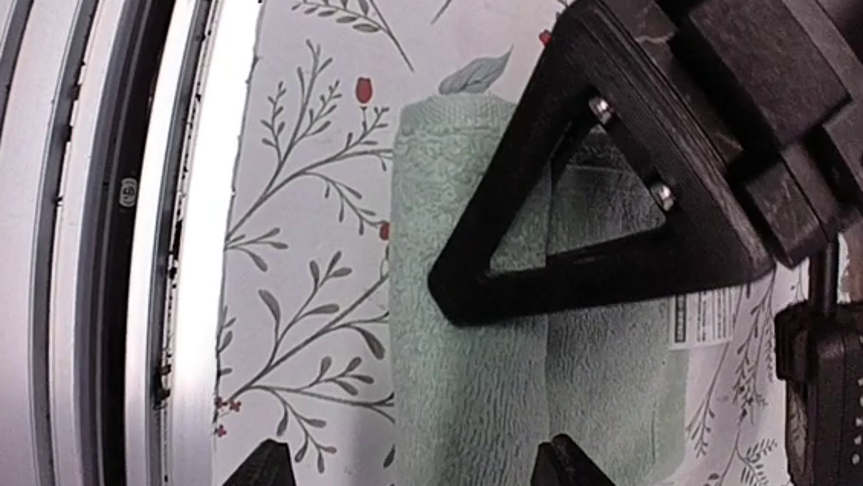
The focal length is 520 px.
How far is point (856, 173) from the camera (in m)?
0.060
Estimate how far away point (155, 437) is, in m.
0.159
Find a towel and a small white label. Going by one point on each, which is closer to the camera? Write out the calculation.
Towel: at (471, 399), depth ~ 12.6 cm
Small white label: at (701, 321), depth ~ 18.1 cm
Depths: 12.6 < 18.1
Answer: towel
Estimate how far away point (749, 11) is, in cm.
6.7
